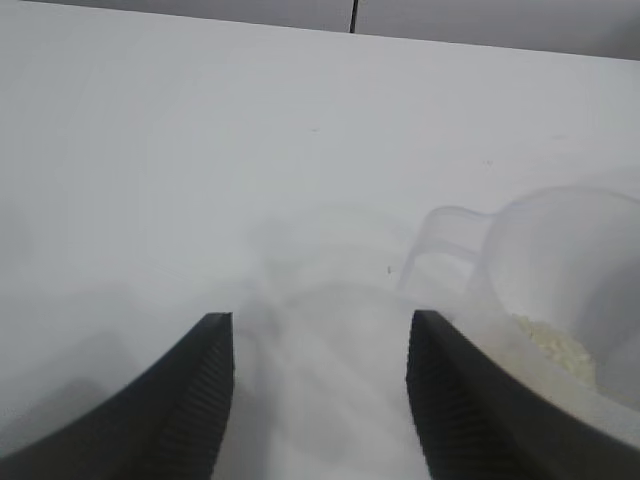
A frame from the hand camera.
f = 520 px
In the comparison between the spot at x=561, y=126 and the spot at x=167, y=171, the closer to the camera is the spot at x=167, y=171.
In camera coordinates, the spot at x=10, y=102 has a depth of 28.3 cm.
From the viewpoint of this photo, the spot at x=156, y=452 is 7.0 cm away.
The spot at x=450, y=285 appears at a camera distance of 21.7 cm.
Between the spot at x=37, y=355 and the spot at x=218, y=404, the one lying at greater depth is the spot at x=37, y=355.
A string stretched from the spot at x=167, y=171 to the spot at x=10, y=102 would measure 10.8 cm.
